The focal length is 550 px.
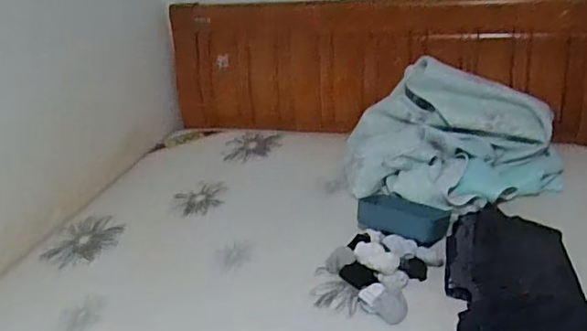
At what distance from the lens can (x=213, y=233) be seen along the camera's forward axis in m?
1.75

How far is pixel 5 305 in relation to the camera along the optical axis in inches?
59.83

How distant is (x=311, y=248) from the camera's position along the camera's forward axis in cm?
161.5

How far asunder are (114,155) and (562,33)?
5.383 ft

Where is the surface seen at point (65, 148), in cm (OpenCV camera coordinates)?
(-76.1, -5.6, 183.7)

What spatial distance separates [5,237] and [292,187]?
2.950 feet

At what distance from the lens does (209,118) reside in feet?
7.88

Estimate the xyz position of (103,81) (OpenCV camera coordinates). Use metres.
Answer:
(-0.690, -0.304, 2.002)

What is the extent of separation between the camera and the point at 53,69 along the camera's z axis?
1776 mm

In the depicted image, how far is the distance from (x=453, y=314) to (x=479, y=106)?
0.78 meters

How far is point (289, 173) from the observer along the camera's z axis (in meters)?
1.96

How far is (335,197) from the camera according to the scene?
177.9 cm

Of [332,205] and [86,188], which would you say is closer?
[332,205]

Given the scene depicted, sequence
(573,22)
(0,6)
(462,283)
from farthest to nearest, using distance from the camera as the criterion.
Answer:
1. (573,22)
2. (0,6)
3. (462,283)

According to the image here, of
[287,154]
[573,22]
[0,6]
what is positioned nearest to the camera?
[0,6]

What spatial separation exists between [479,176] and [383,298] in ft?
2.20

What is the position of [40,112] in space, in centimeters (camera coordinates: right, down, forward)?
(-79.8, -16.6, 173.7)

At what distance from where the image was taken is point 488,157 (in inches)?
71.37

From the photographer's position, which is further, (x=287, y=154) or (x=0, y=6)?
(x=287, y=154)

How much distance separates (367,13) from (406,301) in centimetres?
111.9

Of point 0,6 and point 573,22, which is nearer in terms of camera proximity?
point 0,6

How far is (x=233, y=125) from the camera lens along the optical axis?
2.40 metres

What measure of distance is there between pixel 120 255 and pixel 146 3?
3.431 ft
